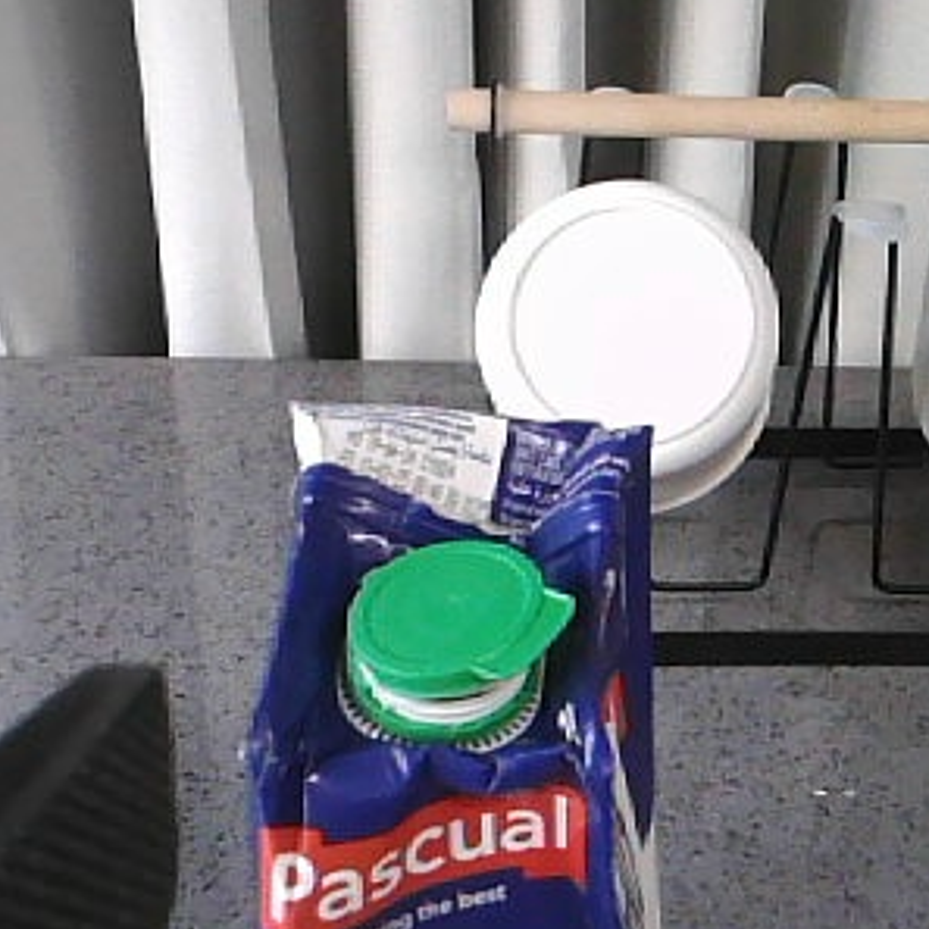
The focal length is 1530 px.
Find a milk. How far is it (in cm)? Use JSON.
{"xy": [464, 896], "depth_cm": 23.5}
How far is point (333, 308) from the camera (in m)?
0.68
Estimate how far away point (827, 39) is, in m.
0.63
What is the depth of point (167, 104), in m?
0.61
